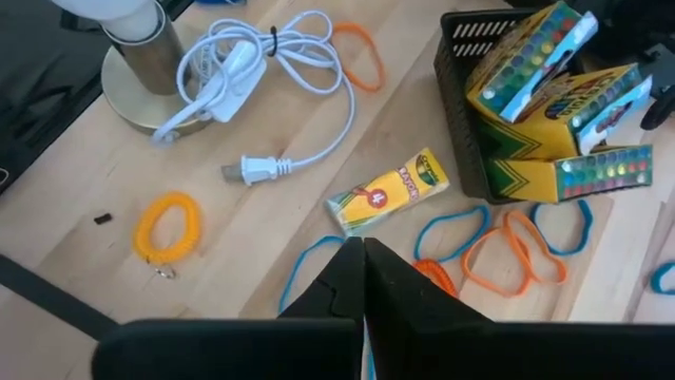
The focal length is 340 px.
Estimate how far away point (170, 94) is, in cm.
26.8
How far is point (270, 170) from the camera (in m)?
0.26
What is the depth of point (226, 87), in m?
0.22
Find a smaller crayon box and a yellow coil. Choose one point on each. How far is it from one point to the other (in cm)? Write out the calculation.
Smaller crayon box: at (389, 195), depth ~ 26.6 cm
Yellow coil: at (169, 228), depth ~ 26.0 cm
Gap in the image plane ~ 17.1 cm
Depth gap = 26.6 - 26.0 = 0.6 cm
Total distance = sqrt(gap in the image plane**2 + depth gap**2) = sqrt(17.1**2 + 0.6**2) = 17.1 cm
